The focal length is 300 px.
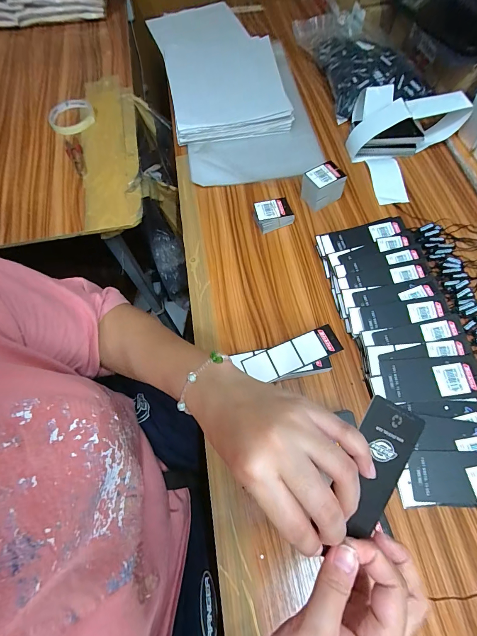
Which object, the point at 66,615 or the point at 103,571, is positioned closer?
the point at 66,615

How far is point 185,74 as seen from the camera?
2.145ft

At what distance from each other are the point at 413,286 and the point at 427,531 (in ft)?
0.901

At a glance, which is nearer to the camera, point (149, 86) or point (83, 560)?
point (83, 560)

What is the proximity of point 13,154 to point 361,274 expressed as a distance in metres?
0.659

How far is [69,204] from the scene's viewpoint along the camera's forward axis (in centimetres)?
50.2

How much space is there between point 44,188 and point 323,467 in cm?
60.1

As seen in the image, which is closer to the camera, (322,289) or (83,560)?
(83,560)

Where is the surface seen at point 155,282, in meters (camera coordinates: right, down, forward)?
(-0.255, -0.107, 0.929)

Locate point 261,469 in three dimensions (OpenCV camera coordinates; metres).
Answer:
(0.012, 0.082, 0.165)

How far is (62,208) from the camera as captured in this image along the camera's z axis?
0.500 metres

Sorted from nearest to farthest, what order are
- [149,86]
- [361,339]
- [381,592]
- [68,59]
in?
[381,592]
[361,339]
[68,59]
[149,86]

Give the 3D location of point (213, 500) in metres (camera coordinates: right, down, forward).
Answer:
(-0.026, 0.194, 0.323)

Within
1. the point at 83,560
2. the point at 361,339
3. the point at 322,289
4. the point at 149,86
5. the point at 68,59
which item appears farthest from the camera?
the point at 149,86

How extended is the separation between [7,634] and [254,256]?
1.351ft

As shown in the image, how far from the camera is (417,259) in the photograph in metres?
0.410

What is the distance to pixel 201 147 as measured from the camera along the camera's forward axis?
55.8 centimetres

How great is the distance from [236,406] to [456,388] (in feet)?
0.950

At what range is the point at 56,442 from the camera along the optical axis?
216 mm

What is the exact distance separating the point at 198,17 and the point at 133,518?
3.413 feet

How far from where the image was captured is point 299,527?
16.5 centimetres

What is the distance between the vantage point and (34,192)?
51.7 cm

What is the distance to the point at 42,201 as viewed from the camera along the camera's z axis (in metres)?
0.512
